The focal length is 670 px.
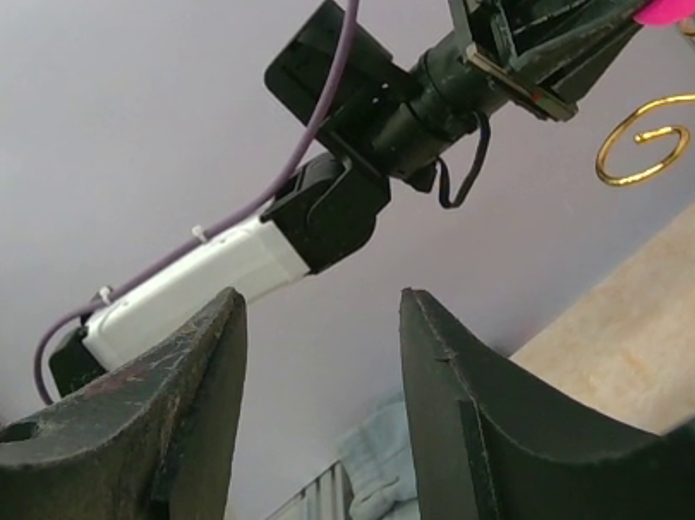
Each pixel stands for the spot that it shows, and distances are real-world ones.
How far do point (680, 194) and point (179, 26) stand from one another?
0.658 metres

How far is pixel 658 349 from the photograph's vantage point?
0.686m

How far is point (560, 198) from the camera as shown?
0.856 meters

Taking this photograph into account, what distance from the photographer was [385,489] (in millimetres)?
789

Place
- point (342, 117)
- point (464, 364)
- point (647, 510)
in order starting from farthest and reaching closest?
point (342, 117) > point (464, 364) > point (647, 510)

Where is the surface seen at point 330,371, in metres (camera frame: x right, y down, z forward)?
(-0.024, 0.152, 0.940)

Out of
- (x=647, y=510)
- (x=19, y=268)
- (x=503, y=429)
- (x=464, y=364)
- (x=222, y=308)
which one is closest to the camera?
(x=647, y=510)

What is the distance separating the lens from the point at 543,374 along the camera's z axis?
0.790m

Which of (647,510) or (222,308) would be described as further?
(222,308)

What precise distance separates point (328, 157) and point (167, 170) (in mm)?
416

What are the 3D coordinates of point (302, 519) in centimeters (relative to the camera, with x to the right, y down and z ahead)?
(-6.2, 35.8, 96.2)

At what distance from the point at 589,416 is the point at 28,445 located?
6.2 centimetres

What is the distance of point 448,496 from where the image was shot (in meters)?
0.092

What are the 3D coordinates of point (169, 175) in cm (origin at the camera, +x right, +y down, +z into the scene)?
(-22.0, -10.4, 82.1)

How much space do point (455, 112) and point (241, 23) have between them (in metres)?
0.433

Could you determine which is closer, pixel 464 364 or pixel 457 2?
pixel 464 364

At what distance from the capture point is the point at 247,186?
830 millimetres

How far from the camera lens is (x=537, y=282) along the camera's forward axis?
900mm

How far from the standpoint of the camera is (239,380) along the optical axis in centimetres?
13.7

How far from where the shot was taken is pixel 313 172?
0.460 m

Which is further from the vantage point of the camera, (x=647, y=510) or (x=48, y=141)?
(x=48, y=141)

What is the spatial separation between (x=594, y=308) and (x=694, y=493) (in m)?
0.813

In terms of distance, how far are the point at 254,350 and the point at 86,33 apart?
45.4cm
